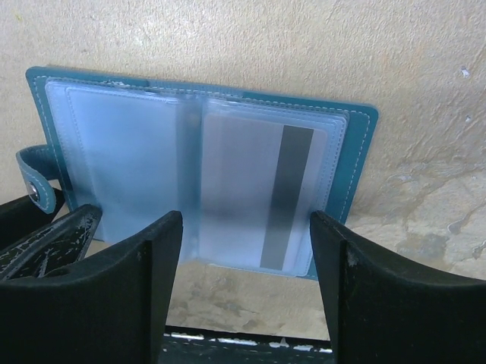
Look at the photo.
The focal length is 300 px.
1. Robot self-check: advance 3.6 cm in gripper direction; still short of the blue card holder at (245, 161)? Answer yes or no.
no
